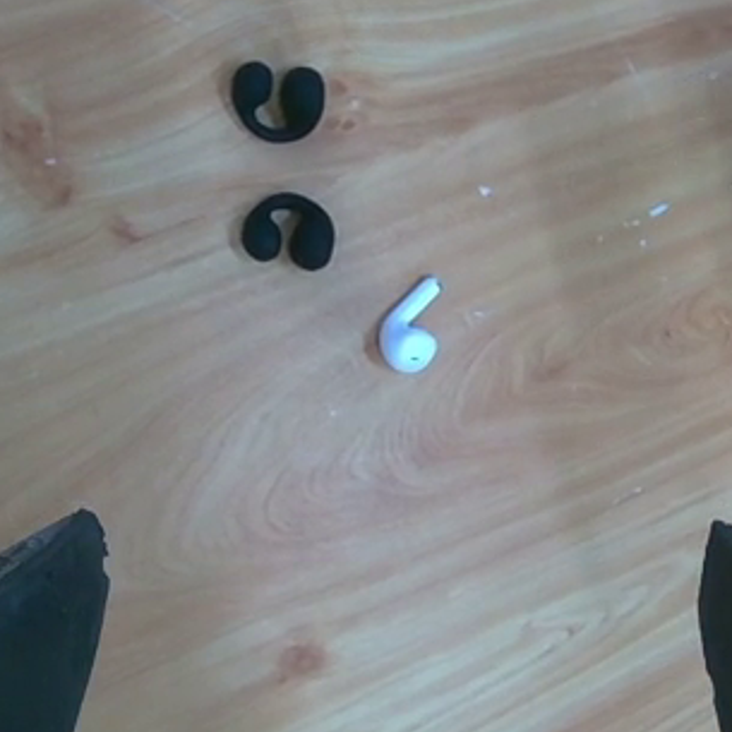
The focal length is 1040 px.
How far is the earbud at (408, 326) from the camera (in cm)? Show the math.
True size ~ 2.5 cm
Edges: (406, 373), (410, 294)
Size in the image = sqrt((410 - 406)**2 + (373 - 294)**2) = 79 px
Depth = focal length * true size / size in the image = 1040 * 2.5 / 79 = 32.9 cm
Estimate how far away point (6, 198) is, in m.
0.279
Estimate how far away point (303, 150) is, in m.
0.313
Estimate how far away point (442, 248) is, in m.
0.335
